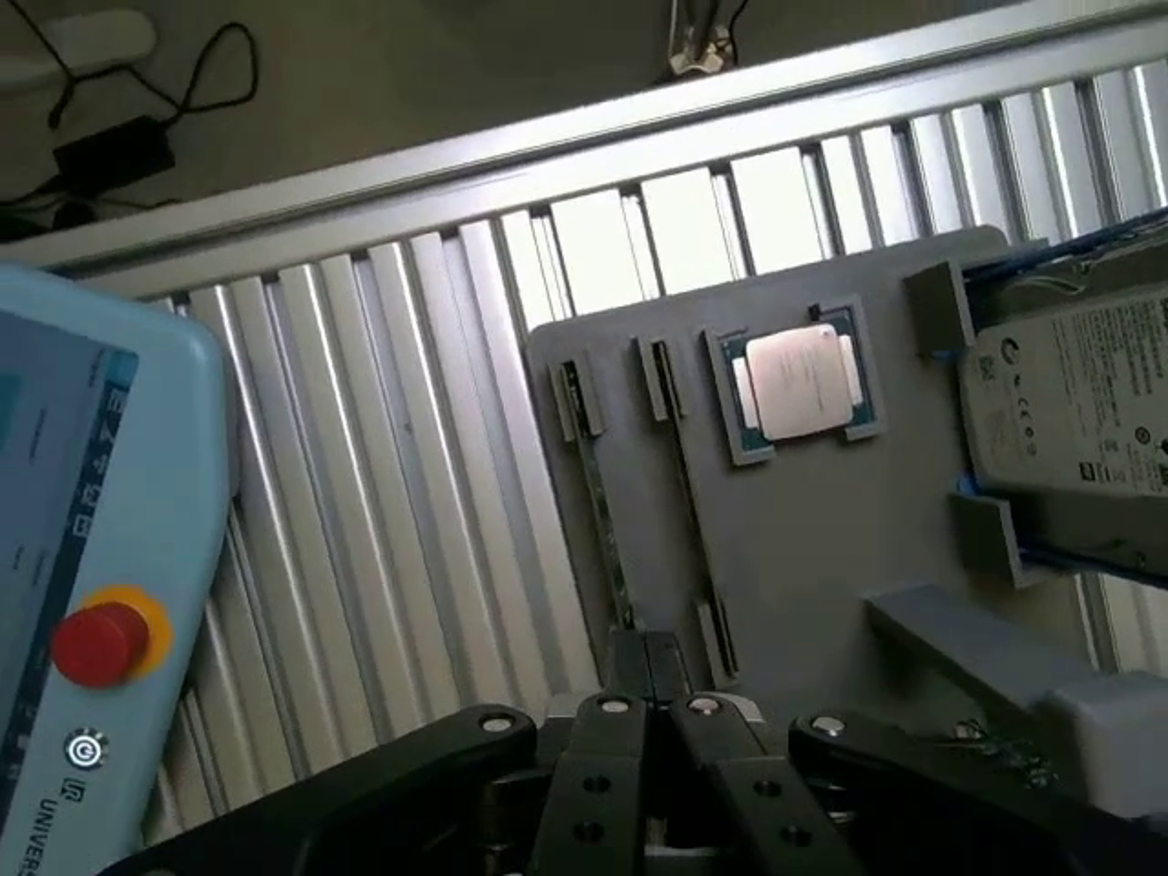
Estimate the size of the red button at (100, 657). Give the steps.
Physical span ~ 3.0 cm
Edges: (100, 604), (100, 687)
Span in pixels = 687 - 604 = 83 px
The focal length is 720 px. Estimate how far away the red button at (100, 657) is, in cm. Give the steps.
Distance from the camera = focal length * physical span / span in pixels = 720 * 3.0 / 83 = 26.0 cm
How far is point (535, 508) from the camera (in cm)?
31.5
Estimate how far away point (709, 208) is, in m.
0.310
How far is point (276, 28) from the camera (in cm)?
114.4
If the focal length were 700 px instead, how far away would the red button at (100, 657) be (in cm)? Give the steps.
Distance from the camera = focal length * physical span / span in pixels = 700 * 3.0 / 83 = 25.3 cm
